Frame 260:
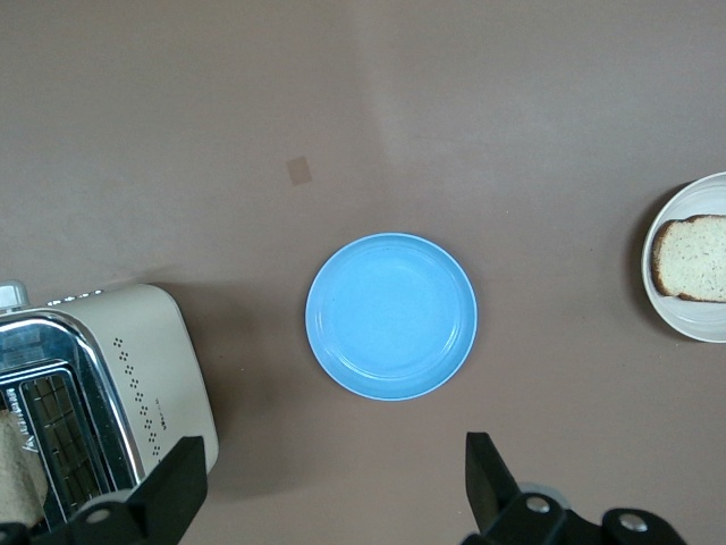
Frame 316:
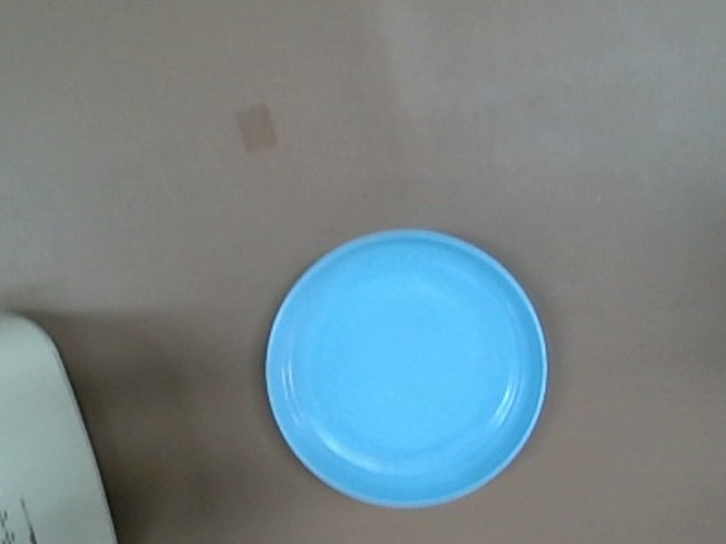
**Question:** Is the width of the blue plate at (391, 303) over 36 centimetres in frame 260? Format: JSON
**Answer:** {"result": false}

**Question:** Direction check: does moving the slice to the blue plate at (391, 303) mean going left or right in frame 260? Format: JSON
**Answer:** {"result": "left"}

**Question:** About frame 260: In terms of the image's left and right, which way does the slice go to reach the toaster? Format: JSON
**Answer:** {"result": "left"}

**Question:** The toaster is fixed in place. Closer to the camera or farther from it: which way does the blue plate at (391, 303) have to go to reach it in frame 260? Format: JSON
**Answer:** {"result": "closer"}

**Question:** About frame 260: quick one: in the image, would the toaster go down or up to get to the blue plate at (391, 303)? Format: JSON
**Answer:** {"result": "up"}

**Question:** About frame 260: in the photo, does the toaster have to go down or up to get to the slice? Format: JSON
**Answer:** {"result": "up"}

